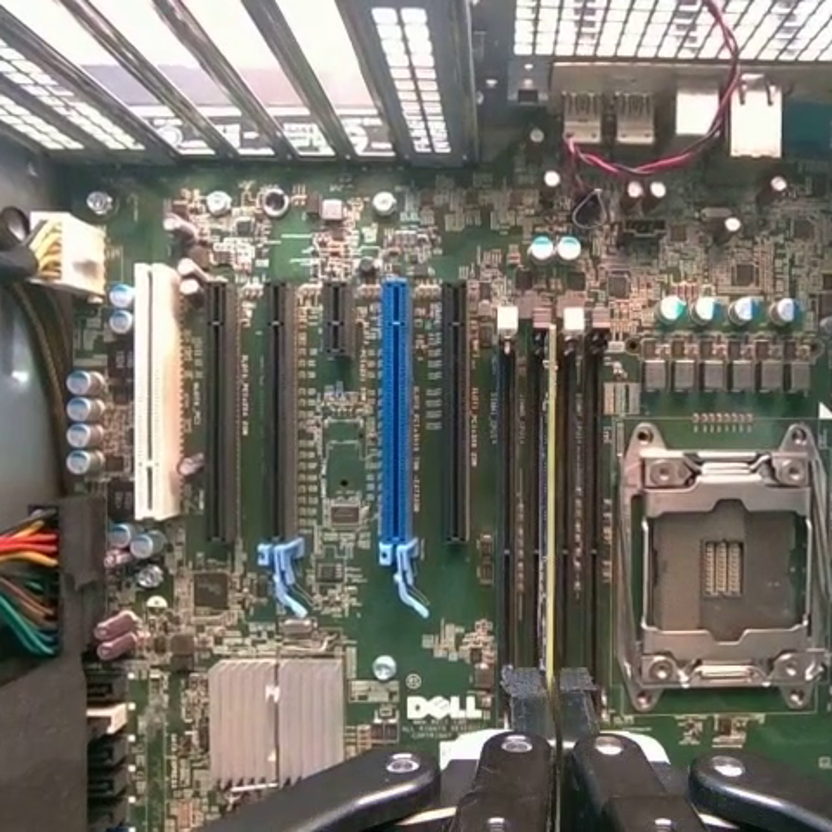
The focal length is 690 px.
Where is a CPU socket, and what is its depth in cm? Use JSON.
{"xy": [716, 546], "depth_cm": 24.5}
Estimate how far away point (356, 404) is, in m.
0.243
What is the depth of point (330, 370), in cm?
24.2
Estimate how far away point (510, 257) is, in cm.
24.3
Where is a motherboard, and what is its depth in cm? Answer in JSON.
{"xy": [432, 432], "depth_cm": 24.3}
